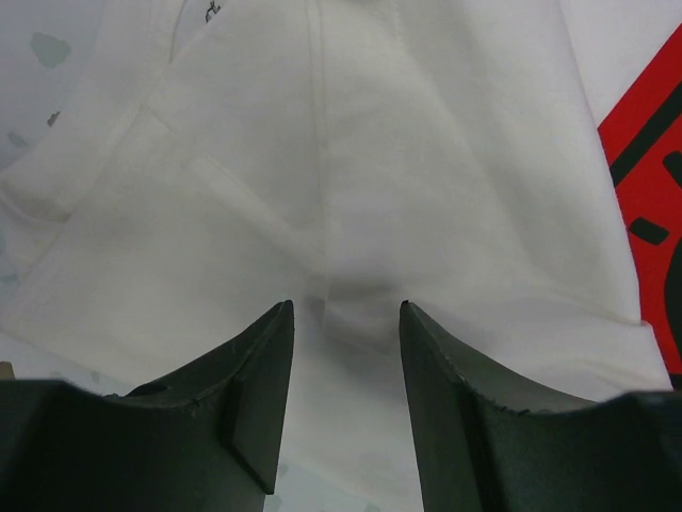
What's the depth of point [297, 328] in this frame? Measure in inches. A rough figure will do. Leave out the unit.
7
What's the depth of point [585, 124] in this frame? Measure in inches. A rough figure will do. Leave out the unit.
5
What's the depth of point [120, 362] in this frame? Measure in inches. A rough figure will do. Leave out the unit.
7
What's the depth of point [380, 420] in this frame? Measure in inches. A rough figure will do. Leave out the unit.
7
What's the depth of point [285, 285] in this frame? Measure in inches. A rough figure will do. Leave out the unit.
7
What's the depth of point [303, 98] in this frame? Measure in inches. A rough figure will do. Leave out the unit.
6
